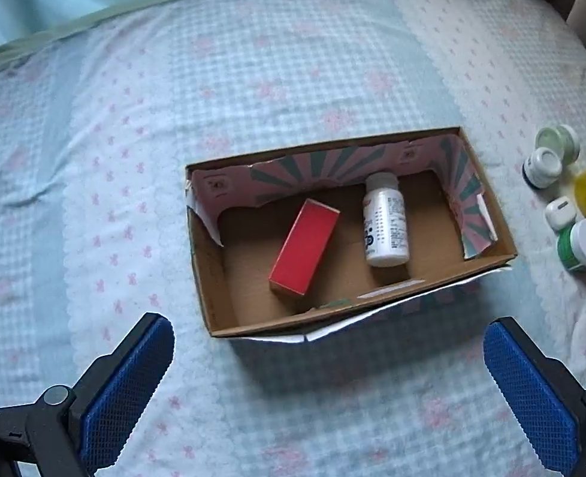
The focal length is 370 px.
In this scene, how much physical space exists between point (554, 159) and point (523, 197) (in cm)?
7.7

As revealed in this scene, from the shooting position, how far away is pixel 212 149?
1.559 feet

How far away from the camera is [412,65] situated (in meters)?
0.53

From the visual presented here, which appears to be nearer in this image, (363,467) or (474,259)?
(363,467)

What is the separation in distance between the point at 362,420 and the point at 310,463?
0.07m

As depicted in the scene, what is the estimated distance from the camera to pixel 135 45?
545 mm

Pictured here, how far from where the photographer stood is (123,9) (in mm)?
566

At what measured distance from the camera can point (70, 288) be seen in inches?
16.02

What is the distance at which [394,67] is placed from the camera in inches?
20.67

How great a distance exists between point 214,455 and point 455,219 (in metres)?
0.40

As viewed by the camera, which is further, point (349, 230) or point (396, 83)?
point (396, 83)

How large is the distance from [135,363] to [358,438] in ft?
1.10

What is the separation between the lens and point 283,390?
375 mm

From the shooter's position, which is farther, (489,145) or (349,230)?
(489,145)

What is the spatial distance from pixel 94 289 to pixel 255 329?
237 mm

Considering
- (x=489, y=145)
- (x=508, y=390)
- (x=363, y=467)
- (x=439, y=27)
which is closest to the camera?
(x=508, y=390)

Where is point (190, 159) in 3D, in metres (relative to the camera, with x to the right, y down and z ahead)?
(-0.137, -0.103, 0.470)

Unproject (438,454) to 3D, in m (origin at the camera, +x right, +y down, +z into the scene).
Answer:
(0.156, 0.247, 0.342)

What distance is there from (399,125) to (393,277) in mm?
219

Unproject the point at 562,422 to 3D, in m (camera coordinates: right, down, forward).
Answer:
(0.060, 0.044, 0.060)

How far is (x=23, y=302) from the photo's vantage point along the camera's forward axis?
397 millimetres

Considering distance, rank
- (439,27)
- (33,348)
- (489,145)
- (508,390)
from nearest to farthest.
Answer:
1. (508,390)
2. (33,348)
3. (489,145)
4. (439,27)

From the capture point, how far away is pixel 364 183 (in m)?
0.44
